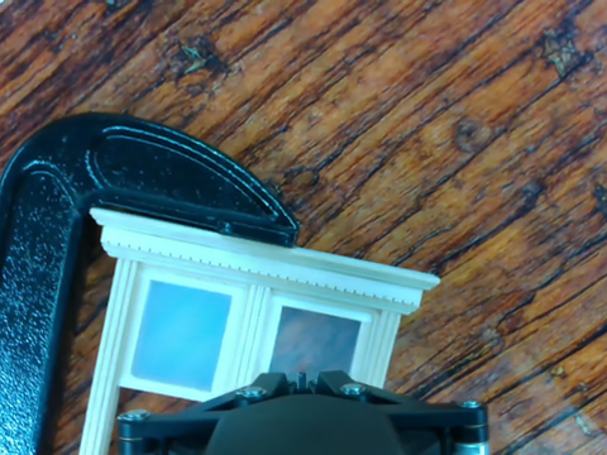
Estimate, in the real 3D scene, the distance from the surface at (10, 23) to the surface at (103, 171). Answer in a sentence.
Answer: It comes to 8.5 cm.
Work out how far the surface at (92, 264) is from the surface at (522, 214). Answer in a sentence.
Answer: It comes to 21.6 cm.
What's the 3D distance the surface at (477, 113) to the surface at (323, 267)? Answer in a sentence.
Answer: That's roughly 10.9 cm.
